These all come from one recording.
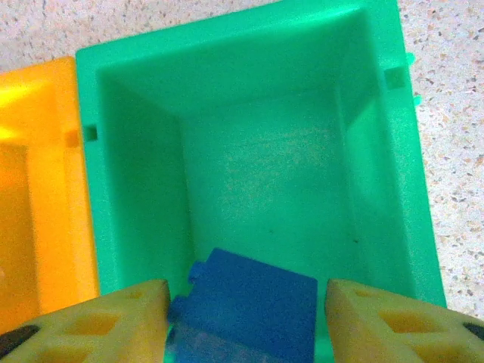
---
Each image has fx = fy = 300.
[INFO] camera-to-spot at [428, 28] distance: 16 cm.
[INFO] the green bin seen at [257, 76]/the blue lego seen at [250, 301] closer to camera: The blue lego.
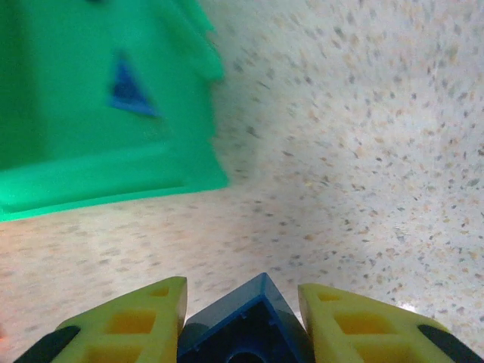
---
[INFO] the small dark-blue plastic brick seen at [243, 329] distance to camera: 8 cm.
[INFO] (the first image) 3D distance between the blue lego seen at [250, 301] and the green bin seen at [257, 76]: 11 cm.
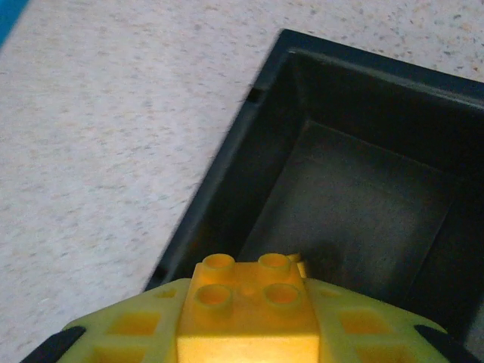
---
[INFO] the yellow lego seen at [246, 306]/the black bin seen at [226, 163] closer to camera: The yellow lego.
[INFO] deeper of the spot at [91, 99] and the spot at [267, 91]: The spot at [91, 99].
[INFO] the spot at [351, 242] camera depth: 18 cm.
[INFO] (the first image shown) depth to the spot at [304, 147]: 17 cm.
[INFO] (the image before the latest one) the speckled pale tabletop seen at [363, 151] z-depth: 13 cm.
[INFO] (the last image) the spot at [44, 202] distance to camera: 26 cm.
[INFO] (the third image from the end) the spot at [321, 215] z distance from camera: 17 cm.
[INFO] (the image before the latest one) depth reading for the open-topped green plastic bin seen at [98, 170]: 11 cm.
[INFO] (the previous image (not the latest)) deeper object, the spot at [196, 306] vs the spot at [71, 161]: The spot at [71, 161].
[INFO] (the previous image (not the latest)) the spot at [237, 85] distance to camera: 14 cm.
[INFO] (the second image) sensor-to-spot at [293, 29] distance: 14 cm.
